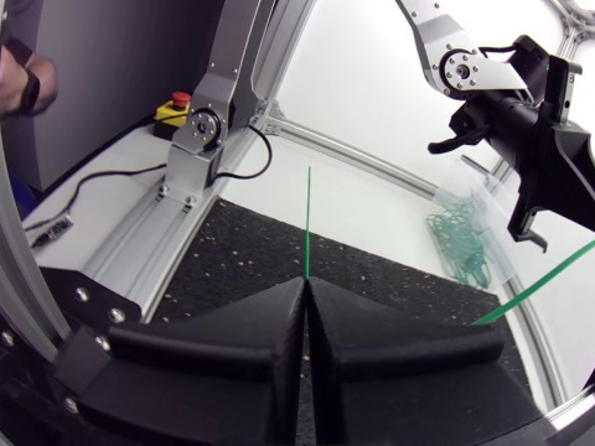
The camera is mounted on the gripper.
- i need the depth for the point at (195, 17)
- 1.682 m
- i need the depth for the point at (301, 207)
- 0.486 m
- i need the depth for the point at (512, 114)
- 0.165 m
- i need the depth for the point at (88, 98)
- 1.115 m
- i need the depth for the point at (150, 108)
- 1.840 m
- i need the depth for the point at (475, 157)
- 0.703 m
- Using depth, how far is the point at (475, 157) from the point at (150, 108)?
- 2.137 m
